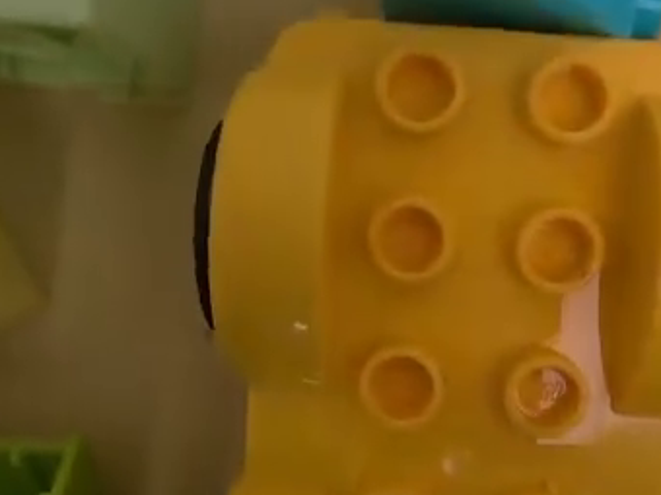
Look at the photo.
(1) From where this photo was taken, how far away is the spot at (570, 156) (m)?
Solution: 0.074 m.
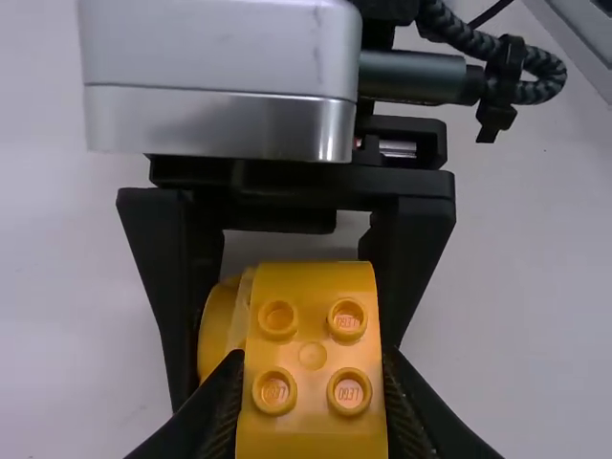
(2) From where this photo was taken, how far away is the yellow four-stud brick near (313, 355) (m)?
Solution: 0.087 m.
